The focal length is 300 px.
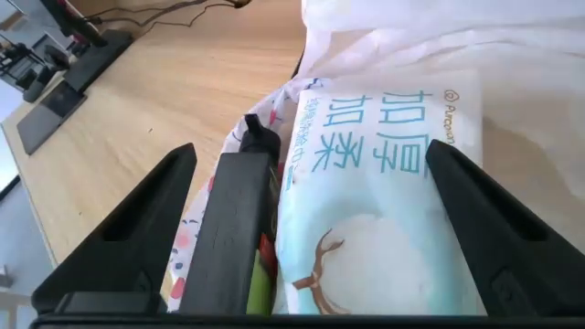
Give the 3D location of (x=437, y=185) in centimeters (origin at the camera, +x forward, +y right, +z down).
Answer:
(11.7, 5.7, 0.8)

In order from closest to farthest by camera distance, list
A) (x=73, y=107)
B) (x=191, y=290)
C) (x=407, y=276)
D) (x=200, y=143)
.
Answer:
(x=407, y=276) < (x=191, y=290) < (x=200, y=143) < (x=73, y=107)

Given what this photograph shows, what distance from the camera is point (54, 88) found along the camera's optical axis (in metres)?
0.685

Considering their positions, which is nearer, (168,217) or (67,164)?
(168,217)

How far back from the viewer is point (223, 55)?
421 mm

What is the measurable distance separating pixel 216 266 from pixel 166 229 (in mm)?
71

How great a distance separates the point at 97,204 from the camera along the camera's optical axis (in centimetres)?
33.5

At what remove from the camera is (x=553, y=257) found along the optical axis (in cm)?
6.8

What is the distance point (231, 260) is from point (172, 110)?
29.1 centimetres

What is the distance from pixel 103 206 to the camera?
1.069ft

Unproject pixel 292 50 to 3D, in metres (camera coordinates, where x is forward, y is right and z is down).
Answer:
(0.351, 0.002, -0.133)

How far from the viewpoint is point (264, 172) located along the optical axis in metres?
0.184

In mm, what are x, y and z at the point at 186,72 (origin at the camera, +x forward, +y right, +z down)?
(439, -154, -134)

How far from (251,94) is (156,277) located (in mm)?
271

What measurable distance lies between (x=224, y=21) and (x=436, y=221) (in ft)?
1.624

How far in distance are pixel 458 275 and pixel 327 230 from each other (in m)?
0.047

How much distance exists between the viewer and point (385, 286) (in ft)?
0.332

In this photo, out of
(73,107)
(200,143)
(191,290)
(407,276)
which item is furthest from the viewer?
(73,107)

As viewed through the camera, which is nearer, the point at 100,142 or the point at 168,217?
the point at 168,217

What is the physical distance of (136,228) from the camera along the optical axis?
0.263ft

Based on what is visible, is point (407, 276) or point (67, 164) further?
point (67, 164)

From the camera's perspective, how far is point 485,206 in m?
0.083

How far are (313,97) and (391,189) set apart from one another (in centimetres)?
7.5
